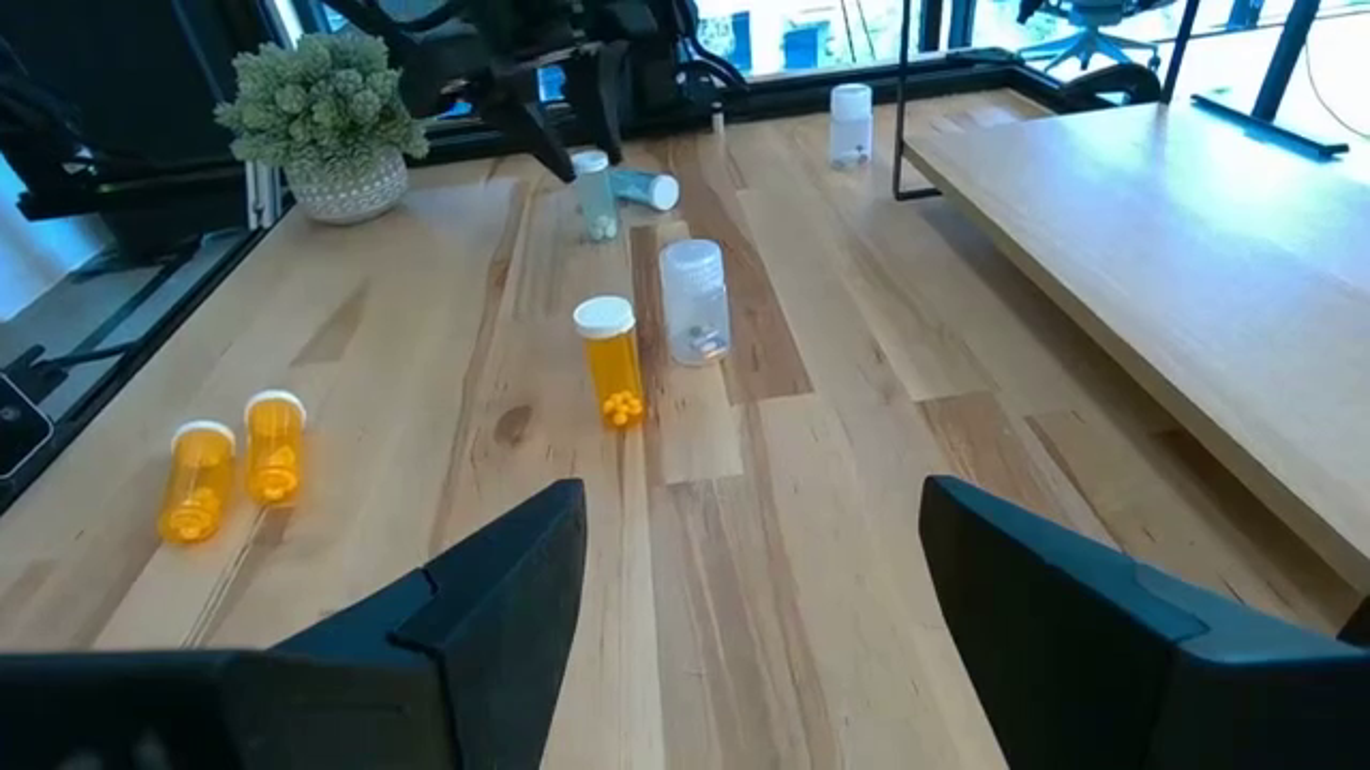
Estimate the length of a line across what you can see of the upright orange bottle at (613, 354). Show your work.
True span: about 6.5 cm
Edge pixels: (598, 295), (631, 423)
Span in the image = sqrt((631 - 598)^2 + (423 - 295)^2) = 132 px
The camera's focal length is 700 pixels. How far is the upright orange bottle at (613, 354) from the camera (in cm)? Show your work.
Distance from the camera = focal length * true span / span in the image = 700 * 6.5 / 132 = 34.5 cm
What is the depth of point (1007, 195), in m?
0.410
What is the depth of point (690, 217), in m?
0.538
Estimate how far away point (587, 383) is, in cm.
37.7
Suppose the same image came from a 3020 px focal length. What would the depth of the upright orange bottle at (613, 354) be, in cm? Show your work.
Distance from the camera = focal length * true span / span in the image = 3020 * 6.5 / 132 = 148.7 cm
